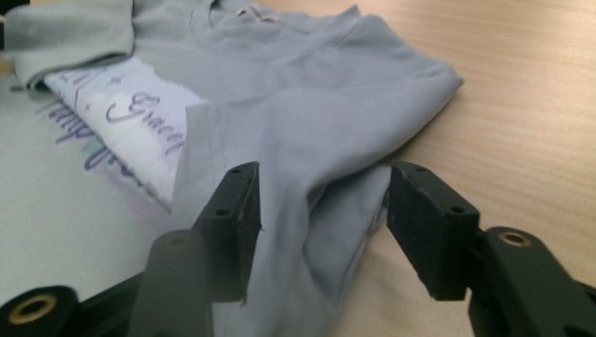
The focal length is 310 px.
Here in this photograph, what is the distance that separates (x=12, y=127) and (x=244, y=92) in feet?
0.578

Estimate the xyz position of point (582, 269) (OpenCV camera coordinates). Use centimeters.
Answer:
(11.0, 3.9, 11.9)

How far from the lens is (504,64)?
19.8 cm

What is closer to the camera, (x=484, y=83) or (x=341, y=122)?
(x=341, y=122)

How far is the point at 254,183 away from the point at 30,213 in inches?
6.33

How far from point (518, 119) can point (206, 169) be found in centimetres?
17.1

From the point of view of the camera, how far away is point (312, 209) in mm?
137

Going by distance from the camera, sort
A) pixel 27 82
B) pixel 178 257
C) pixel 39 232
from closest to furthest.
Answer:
pixel 178 257 < pixel 39 232 < pixel 27 82

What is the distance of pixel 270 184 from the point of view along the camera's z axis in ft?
0.453

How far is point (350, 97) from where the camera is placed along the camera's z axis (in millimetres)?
184

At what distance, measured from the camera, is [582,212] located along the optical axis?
133 millimetres

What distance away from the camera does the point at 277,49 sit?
0.771 ft

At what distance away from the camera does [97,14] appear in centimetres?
26.4

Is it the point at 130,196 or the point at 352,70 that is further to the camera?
the point at 352,70

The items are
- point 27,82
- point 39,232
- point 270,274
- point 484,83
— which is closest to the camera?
point 270,274

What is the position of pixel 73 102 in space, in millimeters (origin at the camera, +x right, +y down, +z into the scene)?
(-155, -46, 212)

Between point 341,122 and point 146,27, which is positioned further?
point 146,27

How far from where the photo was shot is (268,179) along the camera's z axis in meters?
0.141

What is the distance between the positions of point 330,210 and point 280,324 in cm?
5.4

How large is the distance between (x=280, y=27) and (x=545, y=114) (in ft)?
0.623

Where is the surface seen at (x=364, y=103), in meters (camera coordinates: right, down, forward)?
(0.038, -0.037, 0.178)

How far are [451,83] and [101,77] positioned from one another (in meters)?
0.237

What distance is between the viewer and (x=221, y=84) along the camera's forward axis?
0.212 metres
